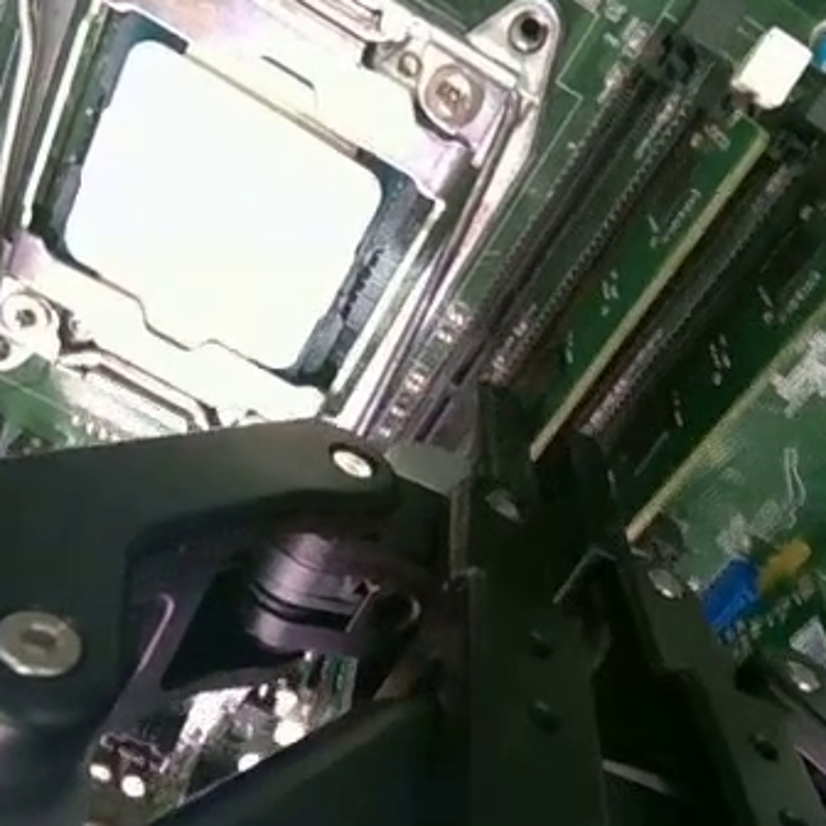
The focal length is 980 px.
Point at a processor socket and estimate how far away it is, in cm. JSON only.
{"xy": [266, 161], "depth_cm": 15.0}
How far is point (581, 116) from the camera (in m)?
0.148
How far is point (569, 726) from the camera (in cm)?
8.7
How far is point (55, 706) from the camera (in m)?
0.068
